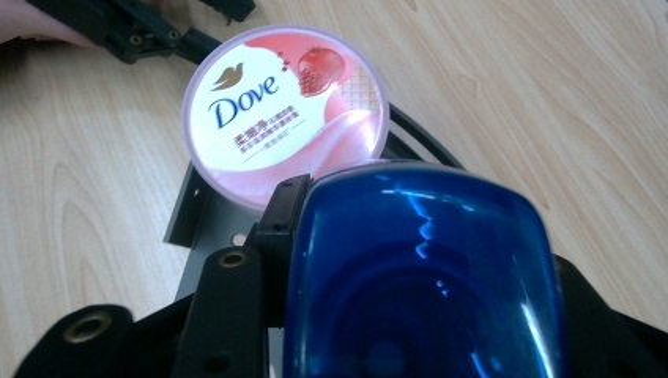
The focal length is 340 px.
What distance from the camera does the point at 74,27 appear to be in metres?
0.18

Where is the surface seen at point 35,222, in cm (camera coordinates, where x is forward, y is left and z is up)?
(21.0, 18.4, -2.1)

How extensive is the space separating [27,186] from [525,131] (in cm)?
33.4

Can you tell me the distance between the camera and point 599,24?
270 mm

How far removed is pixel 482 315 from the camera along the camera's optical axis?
0.198 feet

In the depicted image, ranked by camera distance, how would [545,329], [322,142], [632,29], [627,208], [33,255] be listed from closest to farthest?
[545,329] < [322,142] < [33,255] < [627,208] < [632,29]

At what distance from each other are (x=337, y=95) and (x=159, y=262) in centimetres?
14.7

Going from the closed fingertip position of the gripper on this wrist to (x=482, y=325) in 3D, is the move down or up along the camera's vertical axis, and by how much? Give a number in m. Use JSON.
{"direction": "down", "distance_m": 0.018}

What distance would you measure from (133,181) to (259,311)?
0.650 feet

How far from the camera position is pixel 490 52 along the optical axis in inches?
10.20

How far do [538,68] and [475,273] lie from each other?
0.26 metres

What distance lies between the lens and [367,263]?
6.5 cm

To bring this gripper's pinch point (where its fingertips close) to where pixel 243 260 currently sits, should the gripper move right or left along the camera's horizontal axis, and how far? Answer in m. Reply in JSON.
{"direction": "left", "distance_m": 0.029}

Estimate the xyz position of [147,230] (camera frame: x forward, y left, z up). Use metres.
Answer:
(0.212, 0.116, -0.026)

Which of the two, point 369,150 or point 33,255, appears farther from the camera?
point 33,255

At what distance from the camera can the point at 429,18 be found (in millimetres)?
265

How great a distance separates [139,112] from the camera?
9.15 inches

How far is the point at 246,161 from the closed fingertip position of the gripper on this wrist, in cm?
6.5

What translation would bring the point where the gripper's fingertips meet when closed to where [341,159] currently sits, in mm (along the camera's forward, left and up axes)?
(42, 5, 19)

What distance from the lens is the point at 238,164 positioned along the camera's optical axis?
152 mm

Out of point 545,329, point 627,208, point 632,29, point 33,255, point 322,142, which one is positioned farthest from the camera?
point 632,29

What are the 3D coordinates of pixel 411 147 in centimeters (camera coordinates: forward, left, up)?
(23.6, -5.4, 2.8)

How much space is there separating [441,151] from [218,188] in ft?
0.40

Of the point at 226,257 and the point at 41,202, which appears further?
the point at 41,202

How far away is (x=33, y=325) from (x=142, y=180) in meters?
0.10

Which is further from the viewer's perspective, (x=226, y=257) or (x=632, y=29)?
(x=632, y=29)

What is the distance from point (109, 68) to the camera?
9.45 inches
